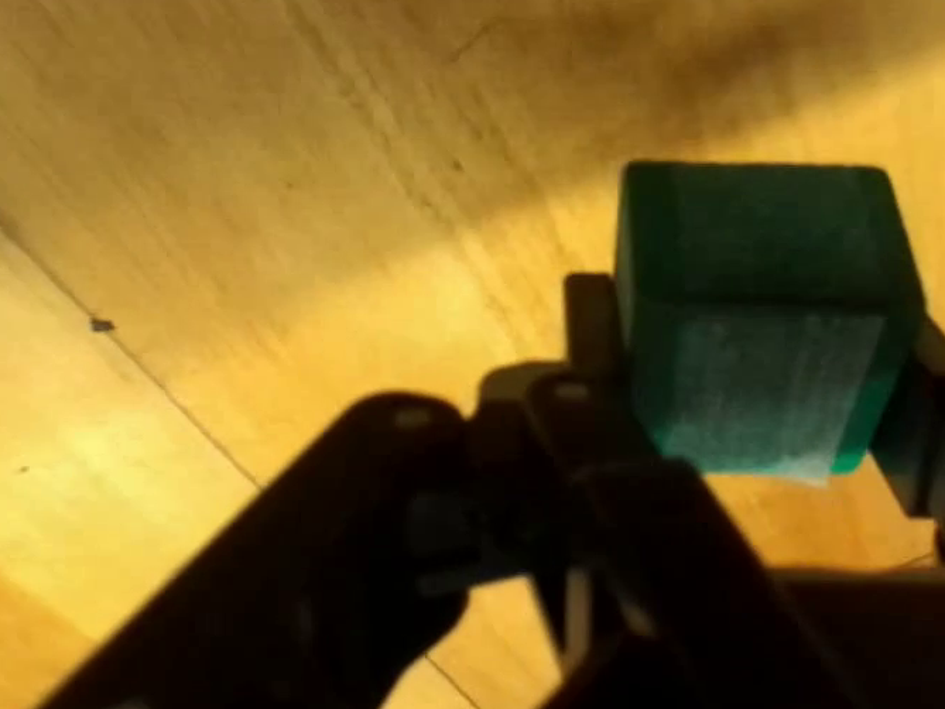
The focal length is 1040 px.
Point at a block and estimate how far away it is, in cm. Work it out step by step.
Position in the image: (770, 243)
Endpoints: (768, 474), (773, 164)
Span in the image = √((773 − 768)² + (474 − 164)²) = 310 px
Physical span ≈ 4.5 cm
Distance from the camera = focal length × physical span ÷ span in the image = 1040 × 4.5 ÷ 310 = 15.1 cm
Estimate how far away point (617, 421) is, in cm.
11.9
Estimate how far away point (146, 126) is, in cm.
22.6
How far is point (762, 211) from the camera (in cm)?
14.7
